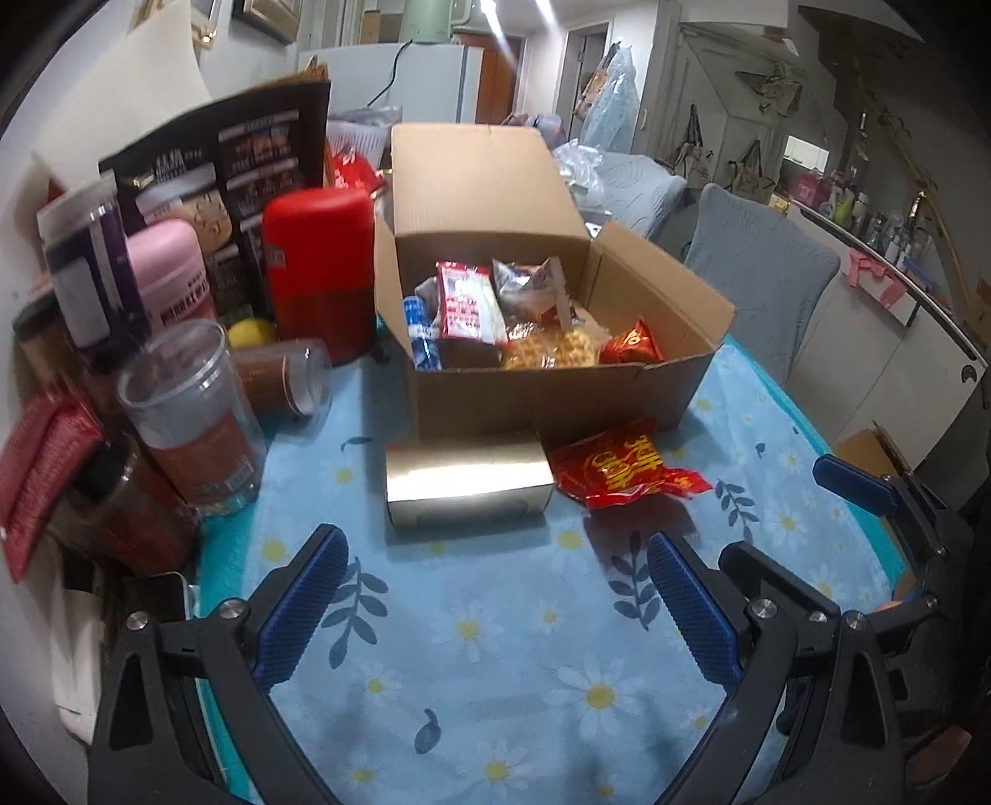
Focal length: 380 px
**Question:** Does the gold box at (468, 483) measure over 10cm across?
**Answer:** No.

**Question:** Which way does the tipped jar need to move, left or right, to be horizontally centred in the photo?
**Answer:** right

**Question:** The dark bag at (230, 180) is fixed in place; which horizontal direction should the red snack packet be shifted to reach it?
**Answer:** left

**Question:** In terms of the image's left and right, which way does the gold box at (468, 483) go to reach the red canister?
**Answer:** left

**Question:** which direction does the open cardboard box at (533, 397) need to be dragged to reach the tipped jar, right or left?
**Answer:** left

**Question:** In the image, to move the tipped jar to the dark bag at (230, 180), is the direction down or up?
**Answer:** up

